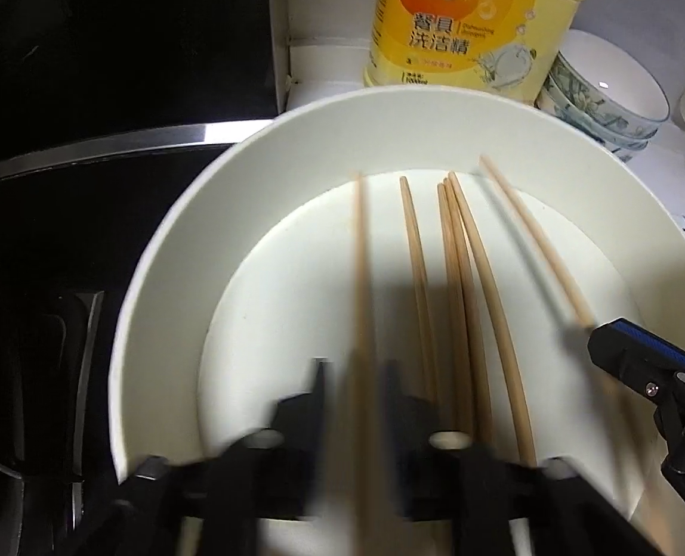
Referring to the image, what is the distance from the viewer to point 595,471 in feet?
0.458

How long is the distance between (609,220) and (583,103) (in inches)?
3.69

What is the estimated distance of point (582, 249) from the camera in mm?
200

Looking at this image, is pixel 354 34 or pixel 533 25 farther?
pixel 354 34

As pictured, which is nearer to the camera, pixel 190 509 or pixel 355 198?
pixel 190 509

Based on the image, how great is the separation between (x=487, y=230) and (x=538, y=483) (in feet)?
0.530

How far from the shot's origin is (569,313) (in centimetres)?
18.1

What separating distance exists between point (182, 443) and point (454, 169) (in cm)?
20.9

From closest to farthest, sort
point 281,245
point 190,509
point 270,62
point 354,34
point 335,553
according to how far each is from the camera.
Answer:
1. point 190,509
2. point 335,553
3. point 281,245
4. point 270,62
5. point 354,34

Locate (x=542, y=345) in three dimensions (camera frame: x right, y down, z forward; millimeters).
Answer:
(106, 36, 172)

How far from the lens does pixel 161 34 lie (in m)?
0.182

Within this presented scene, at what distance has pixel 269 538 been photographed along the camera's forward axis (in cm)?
12.6

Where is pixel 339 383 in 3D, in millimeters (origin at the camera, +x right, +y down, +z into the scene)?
(-2, 47, 160)

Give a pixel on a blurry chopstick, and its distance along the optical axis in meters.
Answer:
[363,261], 0.188 meters

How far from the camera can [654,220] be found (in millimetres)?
157

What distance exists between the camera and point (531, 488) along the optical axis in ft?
0.212

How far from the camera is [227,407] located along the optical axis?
151 millimetres

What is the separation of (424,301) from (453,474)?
0.116 meters
